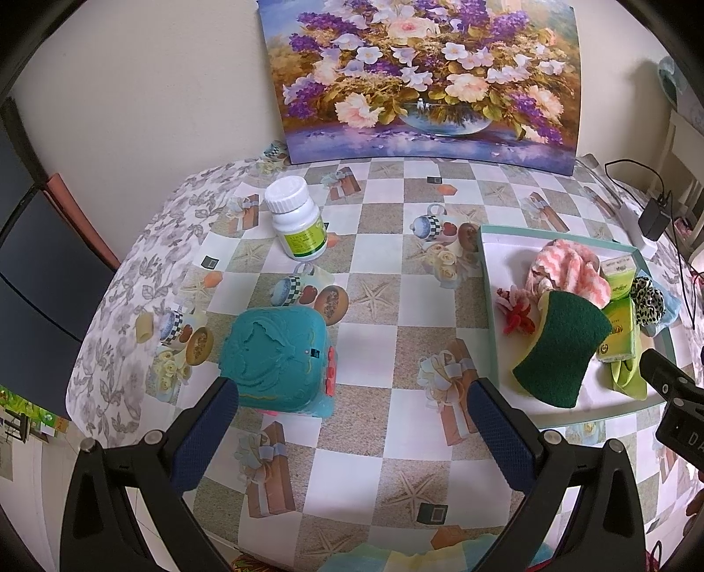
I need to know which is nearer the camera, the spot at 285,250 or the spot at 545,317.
The spot at 545,317

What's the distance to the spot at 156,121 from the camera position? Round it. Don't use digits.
Forty-nine centimetres

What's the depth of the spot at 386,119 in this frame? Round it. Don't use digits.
Forty-one centimetres

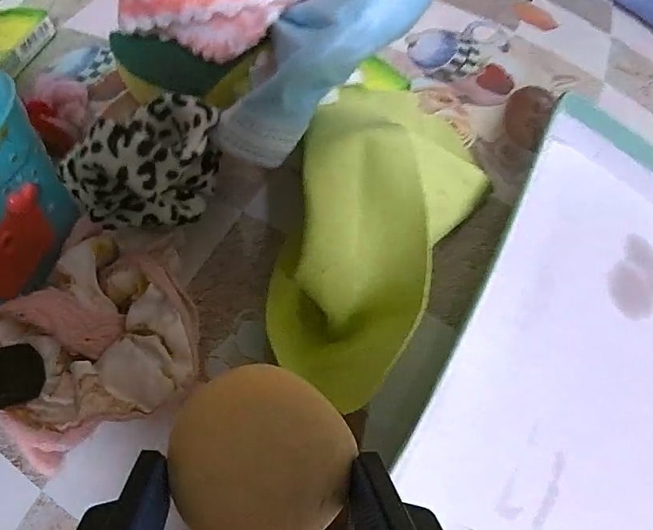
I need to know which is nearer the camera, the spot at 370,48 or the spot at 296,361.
The spot at 370,48

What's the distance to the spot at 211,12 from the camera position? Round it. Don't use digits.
Sixteen centimetres

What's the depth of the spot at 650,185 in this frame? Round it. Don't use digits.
Twenty-one centimetres

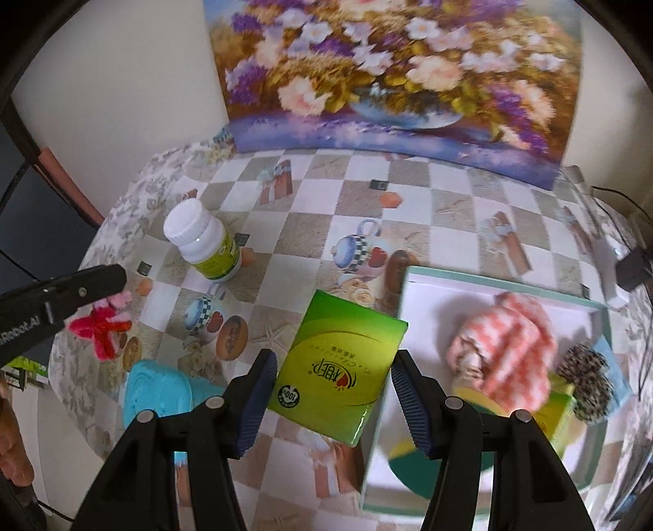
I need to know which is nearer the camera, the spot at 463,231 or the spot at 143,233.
The spot at 463,231

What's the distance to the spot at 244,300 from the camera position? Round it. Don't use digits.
Twenty-eight centimetres

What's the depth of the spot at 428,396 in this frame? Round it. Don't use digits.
Eight centimetres

